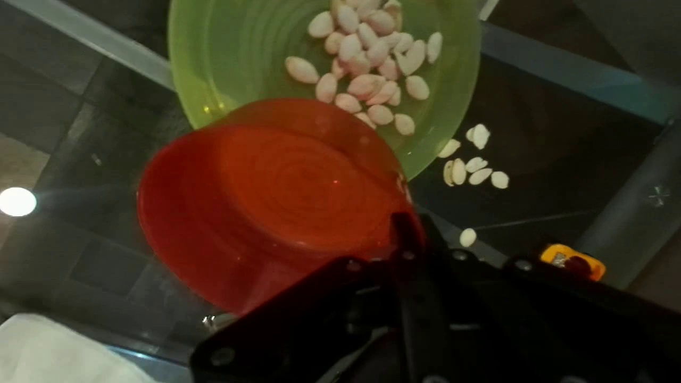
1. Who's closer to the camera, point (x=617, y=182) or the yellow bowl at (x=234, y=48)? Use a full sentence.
For point (x=617, y=182) versus the yellow bowl at (x=234, y=48), closer to the camera is the yellow bowl at (x=234, y=48).
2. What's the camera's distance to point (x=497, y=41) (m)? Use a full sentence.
The range from the camera to point (x=497, y=41) is 0.278m.
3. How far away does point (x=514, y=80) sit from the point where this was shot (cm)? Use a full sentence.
Point (x=514, y=80) is at a depth of 29.2cm.
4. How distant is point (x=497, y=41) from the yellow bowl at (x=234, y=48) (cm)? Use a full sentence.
The yellow bowl at (x=234, y=48) and point (x=497, y=41) are 18.2cm apart.
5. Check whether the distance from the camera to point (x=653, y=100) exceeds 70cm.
No
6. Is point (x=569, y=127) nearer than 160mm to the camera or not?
No
